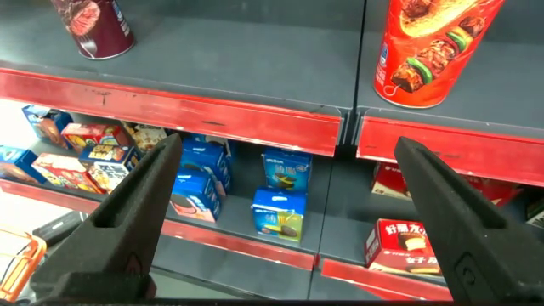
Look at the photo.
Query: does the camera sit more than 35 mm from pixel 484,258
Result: Yes
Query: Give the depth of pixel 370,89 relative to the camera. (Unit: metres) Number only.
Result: 0.270
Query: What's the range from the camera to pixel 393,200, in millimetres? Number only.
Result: 643
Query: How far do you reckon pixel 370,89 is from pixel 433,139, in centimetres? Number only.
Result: 7.4
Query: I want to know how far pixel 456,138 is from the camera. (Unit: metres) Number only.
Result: 0.240
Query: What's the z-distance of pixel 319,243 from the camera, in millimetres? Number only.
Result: 594
